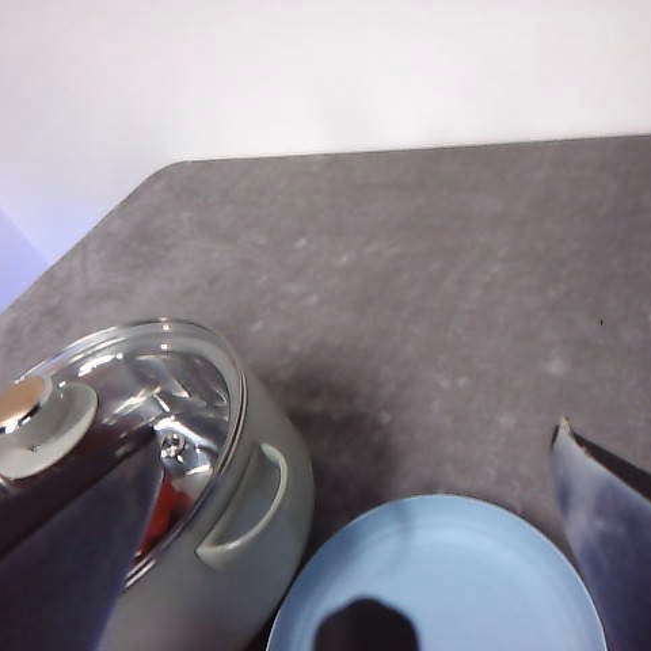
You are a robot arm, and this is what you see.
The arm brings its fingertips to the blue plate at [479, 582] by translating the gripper 3 inches to the right, 9 inches down and 7 inches forward.
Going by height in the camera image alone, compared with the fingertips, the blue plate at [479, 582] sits lower.
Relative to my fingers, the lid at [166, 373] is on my left.
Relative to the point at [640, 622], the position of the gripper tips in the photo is higher.
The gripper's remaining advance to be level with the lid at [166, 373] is 13 inches.
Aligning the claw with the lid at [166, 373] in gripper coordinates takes 6 inches to the left and 5 inches down.
